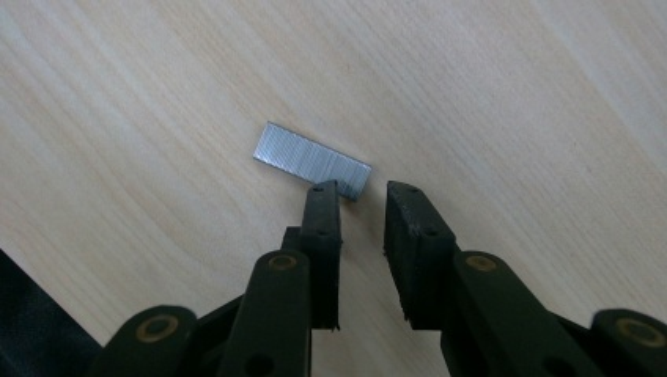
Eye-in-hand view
Operator: Depth to the spot at pixel (450,325), please. No need to be exact. Write numbers in words.
Robot: Seven centimetres.
Operator: Now find how far the spot at pixel (535,76) is from the spot at pixel (115,109). No need to be exact. Write numbers in words.
Robot: Fourteen centimetres.
Operator: Camera-to-spot at pixel (535,76) range? No need to be exact. Write numbers in words.
Robot: Eleven centimetres.
Operator: i need the depth for the spot at pixel (134,142)
No need to be exact. Write numbers in words.
Robot: Eleven centimetres.
Operator: What's the depth to the spot at pixel (178,113)? No need to be exact. Write numbers in words.
Robot: Eleven centimetres.
Operator: How far away does the spot at pixel (221,280) sit from the point where this was shot? No need to be exact. Write numbers in words.
Robot: Twelve centimetres.
